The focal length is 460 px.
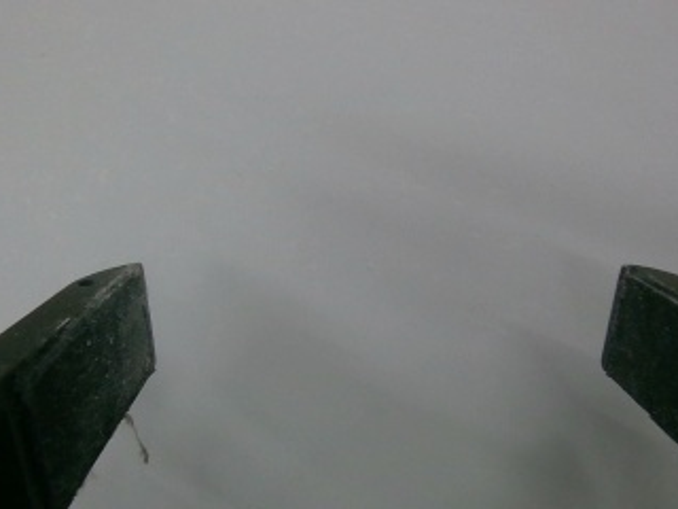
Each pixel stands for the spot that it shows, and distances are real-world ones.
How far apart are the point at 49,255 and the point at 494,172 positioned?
0.129 meters

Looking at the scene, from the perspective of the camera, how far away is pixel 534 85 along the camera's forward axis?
5.68 inches

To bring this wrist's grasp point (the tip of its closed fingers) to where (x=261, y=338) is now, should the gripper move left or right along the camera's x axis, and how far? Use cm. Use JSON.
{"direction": "left", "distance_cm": 2.8}

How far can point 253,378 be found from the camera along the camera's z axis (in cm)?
11.1

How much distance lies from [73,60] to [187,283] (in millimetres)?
104

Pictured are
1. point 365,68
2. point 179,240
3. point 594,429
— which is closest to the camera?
point 594,429

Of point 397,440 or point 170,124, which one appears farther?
point 170,124

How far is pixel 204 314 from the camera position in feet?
0.390

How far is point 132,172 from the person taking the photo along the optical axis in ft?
0.462

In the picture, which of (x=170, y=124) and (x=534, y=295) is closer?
(x=534, y=295)

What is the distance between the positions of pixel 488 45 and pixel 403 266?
86mm

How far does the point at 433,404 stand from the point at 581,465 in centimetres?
3.3

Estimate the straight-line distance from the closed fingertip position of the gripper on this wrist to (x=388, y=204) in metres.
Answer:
0.027

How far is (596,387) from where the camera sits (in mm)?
105

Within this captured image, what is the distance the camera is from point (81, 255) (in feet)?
0.425

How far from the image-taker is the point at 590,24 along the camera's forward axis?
0.154 m

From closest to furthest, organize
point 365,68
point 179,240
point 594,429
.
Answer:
point 594,429
point 179,240
point 365,68

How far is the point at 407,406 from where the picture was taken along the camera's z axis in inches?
4.18

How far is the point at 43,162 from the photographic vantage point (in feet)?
0.476

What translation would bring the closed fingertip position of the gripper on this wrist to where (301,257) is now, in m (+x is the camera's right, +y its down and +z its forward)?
(-0.019, -0.006, 0.012)

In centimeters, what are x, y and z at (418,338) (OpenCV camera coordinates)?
(1.9, 2.0, 11.2)

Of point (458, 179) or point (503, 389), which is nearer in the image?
point (503, 389)

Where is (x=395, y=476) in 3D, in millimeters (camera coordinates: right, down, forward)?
(12, 48, 100)

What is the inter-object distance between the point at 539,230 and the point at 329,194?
0.058 meters

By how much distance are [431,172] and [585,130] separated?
49mm

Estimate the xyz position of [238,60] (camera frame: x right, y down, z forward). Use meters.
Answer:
(-0.035, -0.067, 0.159)

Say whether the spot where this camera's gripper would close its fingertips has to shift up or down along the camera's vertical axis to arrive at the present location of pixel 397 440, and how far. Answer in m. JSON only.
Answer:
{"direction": "down", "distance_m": 0.035}
